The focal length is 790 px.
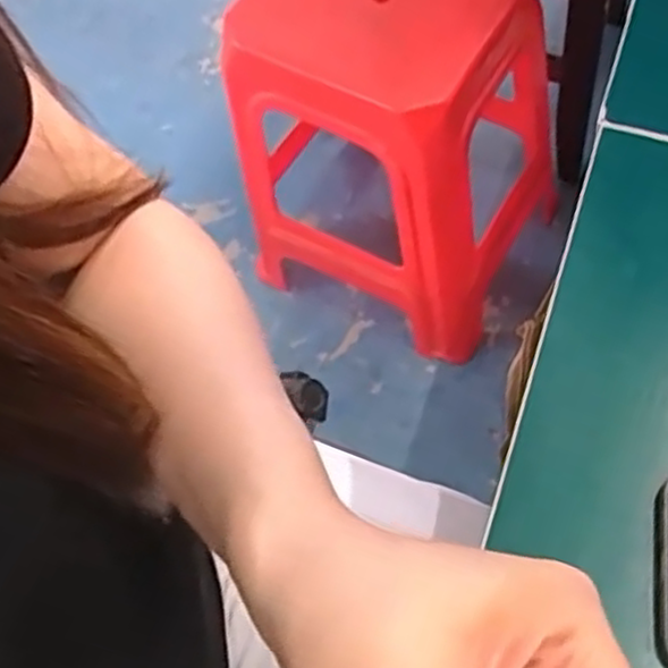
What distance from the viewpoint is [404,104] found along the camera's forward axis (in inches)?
31.04

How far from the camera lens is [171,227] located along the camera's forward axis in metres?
0.366

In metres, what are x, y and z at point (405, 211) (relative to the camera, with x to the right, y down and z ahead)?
(0.088, -0.140, 0.921)

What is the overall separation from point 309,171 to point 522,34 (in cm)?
51.2

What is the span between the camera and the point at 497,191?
133.7cm

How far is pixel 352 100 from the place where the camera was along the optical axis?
2.703ft

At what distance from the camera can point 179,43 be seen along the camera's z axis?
1596 mm

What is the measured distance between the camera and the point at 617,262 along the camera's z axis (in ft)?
1.145

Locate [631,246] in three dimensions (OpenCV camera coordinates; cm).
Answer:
(13.9, -4.1, 35.0)

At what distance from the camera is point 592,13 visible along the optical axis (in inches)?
36.67

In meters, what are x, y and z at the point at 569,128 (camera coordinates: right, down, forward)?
(0.346, -0.298, 1.119)

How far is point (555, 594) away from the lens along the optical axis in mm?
184

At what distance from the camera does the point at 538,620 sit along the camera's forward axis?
0.588ft

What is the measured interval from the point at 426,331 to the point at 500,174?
36.8 cm

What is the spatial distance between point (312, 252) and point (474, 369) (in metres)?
0.280

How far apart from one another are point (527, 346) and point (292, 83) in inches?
14.71

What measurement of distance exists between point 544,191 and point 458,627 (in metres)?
1.046
